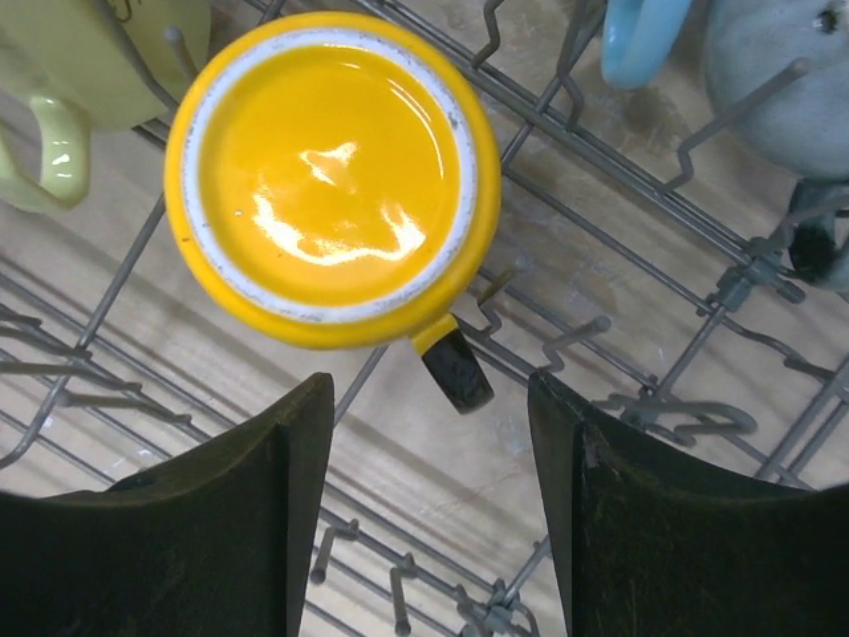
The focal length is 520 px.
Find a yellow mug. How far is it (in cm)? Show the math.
Location: (332, 173)
Opposite edges: (167, 202), (496, 216)
Span in pixels = sqrt((496 - 167)^2 + (216 - 202)^2) = 329 px
Real span ≈ 7.9 cm
Depth = focal length * real span / span in pixels = 520 * 7.9 / 329 = 12.5 cm
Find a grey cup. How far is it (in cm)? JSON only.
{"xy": [783, 93], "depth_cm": 13.8}
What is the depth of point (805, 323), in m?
0.245
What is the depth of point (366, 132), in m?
0.124
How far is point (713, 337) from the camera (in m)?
0.248
